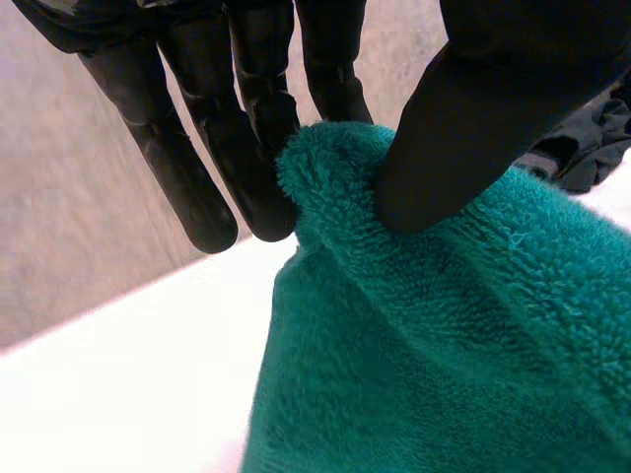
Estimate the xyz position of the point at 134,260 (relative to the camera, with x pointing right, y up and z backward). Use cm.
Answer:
(-30.9, -3.6, -65.4)

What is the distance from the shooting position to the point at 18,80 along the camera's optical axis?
1.756 feet

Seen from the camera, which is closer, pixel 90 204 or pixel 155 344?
pixel 155 344

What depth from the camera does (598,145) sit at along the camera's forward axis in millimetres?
508

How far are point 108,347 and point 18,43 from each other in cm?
43.5

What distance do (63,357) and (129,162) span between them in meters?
0.31

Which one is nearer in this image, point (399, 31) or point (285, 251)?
point (285, 251)

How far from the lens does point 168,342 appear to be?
466 millimetres

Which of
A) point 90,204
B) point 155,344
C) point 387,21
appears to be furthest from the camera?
point 387,21

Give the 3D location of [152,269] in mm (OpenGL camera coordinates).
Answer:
(-286, -52, -672)

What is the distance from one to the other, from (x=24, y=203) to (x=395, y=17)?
818mm

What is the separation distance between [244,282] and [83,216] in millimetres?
283

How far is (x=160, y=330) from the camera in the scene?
498mm

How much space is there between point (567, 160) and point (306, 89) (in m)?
0.48

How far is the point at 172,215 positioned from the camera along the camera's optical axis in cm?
67.6

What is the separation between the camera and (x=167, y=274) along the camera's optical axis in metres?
0.69

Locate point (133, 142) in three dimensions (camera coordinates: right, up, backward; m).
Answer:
(-0.297, 0.158, -0.625)

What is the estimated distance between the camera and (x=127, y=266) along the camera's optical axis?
64.9cm

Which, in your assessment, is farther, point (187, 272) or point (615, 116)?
point (187, 272)

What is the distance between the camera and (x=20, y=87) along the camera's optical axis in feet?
1.76

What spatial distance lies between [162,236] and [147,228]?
0.03 metres

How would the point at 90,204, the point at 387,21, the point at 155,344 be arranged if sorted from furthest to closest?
1. the point at 387,21
2. the point at 90,204
3. the point at 155,344

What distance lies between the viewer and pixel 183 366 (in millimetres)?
417
